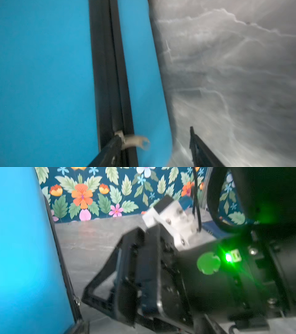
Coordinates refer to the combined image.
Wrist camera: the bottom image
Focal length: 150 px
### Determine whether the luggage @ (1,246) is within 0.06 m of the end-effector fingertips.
no

